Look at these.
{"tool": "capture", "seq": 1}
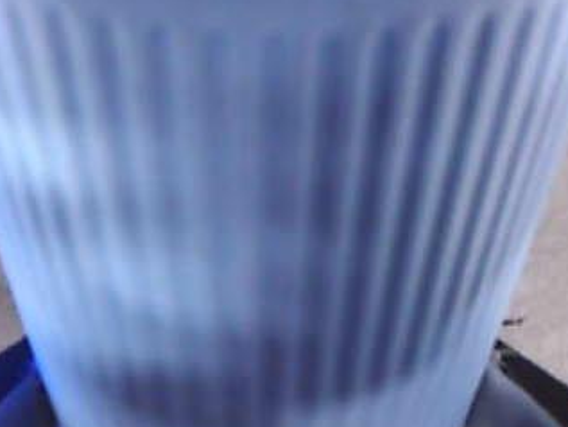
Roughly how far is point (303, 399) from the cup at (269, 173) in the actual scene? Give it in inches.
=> 1.2 in
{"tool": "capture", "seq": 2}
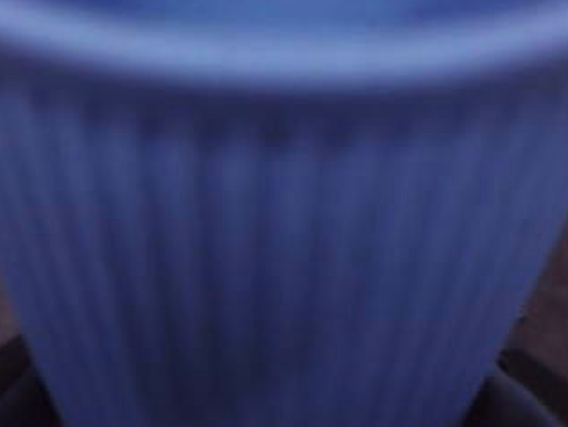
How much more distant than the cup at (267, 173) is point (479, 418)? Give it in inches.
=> 2.4 in
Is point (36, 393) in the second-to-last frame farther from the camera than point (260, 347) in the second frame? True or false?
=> true
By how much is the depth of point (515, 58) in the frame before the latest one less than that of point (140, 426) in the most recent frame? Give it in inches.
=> 0.9 in
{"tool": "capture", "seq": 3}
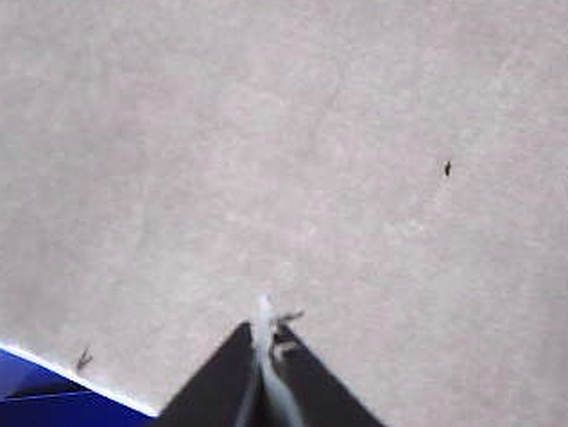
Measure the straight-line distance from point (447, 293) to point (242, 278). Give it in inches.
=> 3.1 in
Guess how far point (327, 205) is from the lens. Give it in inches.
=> 12.7 in
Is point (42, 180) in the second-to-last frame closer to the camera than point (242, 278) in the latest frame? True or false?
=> true
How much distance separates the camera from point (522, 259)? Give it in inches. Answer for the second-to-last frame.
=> 3.0 in
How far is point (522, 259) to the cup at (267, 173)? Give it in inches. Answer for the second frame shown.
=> 1.2 in
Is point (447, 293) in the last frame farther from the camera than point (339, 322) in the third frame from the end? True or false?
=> true
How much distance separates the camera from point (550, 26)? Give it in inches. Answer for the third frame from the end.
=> 2.5 in
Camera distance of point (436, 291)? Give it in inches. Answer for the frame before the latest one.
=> 2.8 in
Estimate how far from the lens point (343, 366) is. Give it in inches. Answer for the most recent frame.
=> 12.1 in
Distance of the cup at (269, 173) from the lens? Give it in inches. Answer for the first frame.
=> 2.5 in
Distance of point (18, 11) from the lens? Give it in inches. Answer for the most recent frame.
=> 14.5 in
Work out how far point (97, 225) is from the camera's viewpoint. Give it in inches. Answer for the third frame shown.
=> 13.2 in
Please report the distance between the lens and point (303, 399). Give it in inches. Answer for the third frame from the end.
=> 3.3 in
